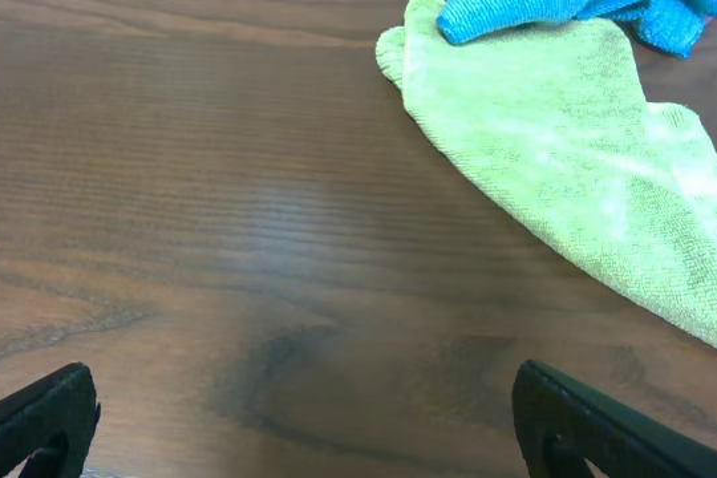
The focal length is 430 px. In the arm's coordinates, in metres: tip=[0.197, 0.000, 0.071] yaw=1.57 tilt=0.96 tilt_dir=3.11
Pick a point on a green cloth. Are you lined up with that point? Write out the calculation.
Green cloth: pixel (591, 159)
Spot straight below the gripper: (285, 434)
Offset right in the picture ≈ 0.152 m
Offset up in the picture ≈ 0.128 m
Picture right, in the arm's axes = (cos(yaw), sin(yaw)) = (cos(1.57), sin(1.57)) = (0.001, 1.000)
Picture up, in the arm's axes = (-sin(yaw), cos(yaw)) = (-1.000, 0.001)
Move = offset right * picture right + offset up * picture up = 0.152 * (0.001, 1.000) + 0.128 * (-1.000, 0.001) = (-0.128, 0.152) m
Target = tip + move = (0.197, 0.000) + (-0.128, 0.152) = (0.069, 0.152) m
Distance to move = sqrt((-0.128)^2 + 0.152^2) = 0.199 m
Lined up (within 0.02 m)? 0.199 >= 0.02, so no
